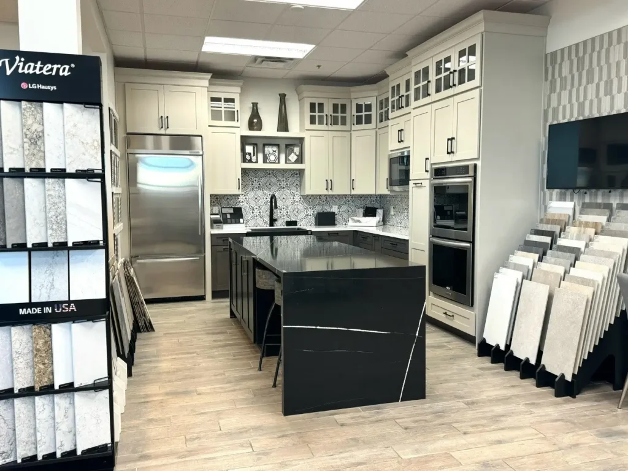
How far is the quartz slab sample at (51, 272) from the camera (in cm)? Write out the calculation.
Opposite edges: (47, 249), (47, 301)
Real size: about 24.2 cm
Apparent size = 301 - 249 = 52 px
Focal length: about 510 px
Distance from the camera = focal length * real size / apparent size = 510 * 24.2 / 52 = 237.3 cm
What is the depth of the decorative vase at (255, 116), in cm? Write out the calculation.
Opposite edges: (255, 102), (255, 131)
Real size: about 39.0 cm
Apparent size = 131 - 102 = 29 px
Distance from the camera = focal length * real size / apparent size = 510 * 39.0 / 29 = 685.9 cm
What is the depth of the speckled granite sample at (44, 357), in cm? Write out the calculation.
Opposite edges: (40, 324), (44, 389)
Real size: about 29.7 cm
Apparent size = sqrt((44 - 40)^2 + (389 - 324)^2) = 65 px
Distance from the camera = focal length * real size / apparent size = 510 * 29.7 / 65 = 233.0 cm
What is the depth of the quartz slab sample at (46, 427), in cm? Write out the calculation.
Opposite edges: (44, 395), (46, 454)
Real size: about 28.0 cm
Apparent size = sqrt((46 - 44)^2 + (454 - 395)^2) = 59 px
Distance from the camera = focal length * real size / apparent size = 510 * 28.0 / 59 = 242.0 cm
